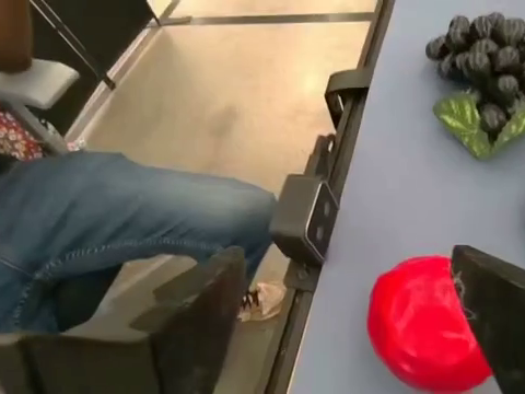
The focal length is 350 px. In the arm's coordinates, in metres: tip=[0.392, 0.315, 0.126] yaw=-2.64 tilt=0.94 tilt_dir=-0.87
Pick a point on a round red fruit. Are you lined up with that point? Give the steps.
Round red fruit: pixel (430, 326)
Spot straight below the gripper: (374, 317)
Error right in the picture ~ 0.026 m
Error up in the picture ~ -0.007 m
Picture right, in the arm's axes = (cos(yaw), sin(yaw)) = (cos(-2.64), sin(-2.64)) = (-0.877, -0.481)
Picture up, in the arm's axes = (-sin(yaw), cos(yaw)) = (0.481, -0.877)
Move = error right * picture right + error up * picture up = 0.026 * (-0.877, -0.481) + (-0.007) * (0.481, -0.877) = (-0.026, -0.006) m
New position = tip + move = (0.392, 0.315) + (-0.026, -0.006) = (0.366, 0.309) m
Distance to move = sqrt((-0.026)**2 + (-0.006)**2) = 0.027 m
Lined up (within 0.02 m)? 0.027 >= 0.02, so no
